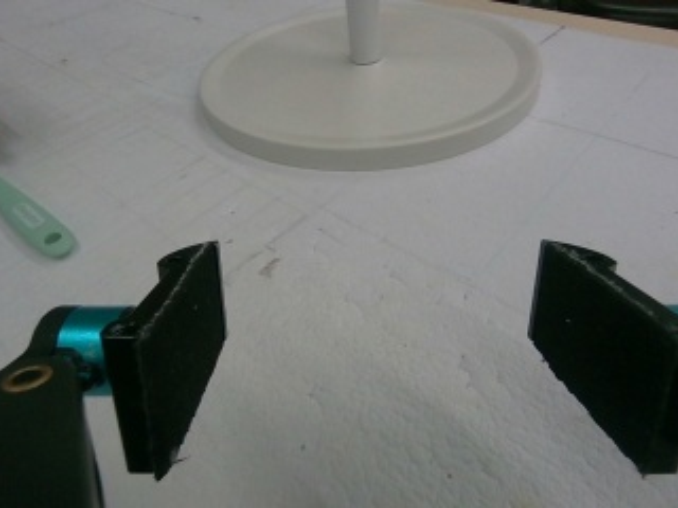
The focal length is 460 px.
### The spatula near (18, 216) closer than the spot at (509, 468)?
no

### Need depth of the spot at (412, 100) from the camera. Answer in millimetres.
approximately 243 mm

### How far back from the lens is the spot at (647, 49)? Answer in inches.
approximately 11.3 in

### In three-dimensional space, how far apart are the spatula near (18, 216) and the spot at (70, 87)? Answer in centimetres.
approximately 15.7 cm

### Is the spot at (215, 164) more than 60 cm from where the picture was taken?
no

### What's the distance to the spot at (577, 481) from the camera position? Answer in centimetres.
approximately 11.6 cm

